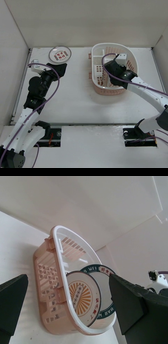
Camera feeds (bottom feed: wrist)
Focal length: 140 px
How far am I from the sunburst plate at (80, 297), measured at the fingertips? A rough figure will do. Reply in plain English. Roughly 13 inches.
